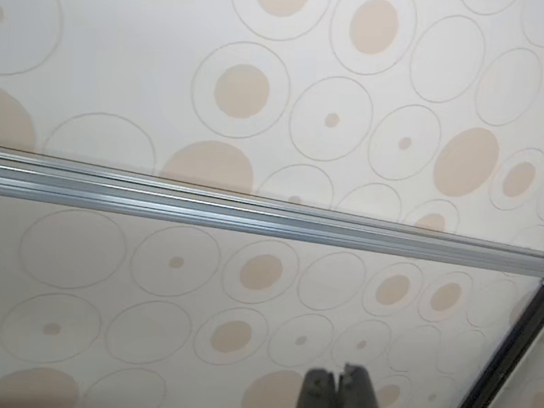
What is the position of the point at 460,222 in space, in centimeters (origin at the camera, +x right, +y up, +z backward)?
(28.9, -2.5, -68.4)

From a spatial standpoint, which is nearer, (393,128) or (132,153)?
(132,153)

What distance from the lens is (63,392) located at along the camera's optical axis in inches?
26.56

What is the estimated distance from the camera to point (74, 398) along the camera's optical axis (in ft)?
2.251

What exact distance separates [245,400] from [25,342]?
330mm

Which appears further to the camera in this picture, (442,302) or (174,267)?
(442,302)

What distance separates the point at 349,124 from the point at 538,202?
1.254 ft

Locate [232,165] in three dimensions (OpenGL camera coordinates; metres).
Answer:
(-0.042, 0.044, -0.541)

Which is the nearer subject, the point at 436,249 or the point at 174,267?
the point at 174,267

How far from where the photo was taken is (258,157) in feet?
1.781

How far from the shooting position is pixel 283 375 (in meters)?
0.778

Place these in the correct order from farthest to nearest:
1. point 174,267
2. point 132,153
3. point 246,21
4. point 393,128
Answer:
1. point 174,267
2. point 393,128
3. point 132,153
4. point 246,21

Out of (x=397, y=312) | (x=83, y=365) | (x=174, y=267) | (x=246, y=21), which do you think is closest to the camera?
(x=246, y=21)

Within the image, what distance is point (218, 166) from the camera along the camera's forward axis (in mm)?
537

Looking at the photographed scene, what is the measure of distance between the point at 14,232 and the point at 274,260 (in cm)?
29.6

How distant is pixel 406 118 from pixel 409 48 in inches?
3.47

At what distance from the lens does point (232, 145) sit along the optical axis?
526 millimetres

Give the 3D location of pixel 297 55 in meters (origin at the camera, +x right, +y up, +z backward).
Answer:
(0.029, 0.150, -0.481)

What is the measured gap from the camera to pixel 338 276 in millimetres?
689

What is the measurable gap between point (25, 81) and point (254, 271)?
340 millimetres

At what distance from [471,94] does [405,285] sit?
12.16 inches

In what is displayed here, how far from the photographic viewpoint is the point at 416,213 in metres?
0.653

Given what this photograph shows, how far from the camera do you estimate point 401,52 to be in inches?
19.86
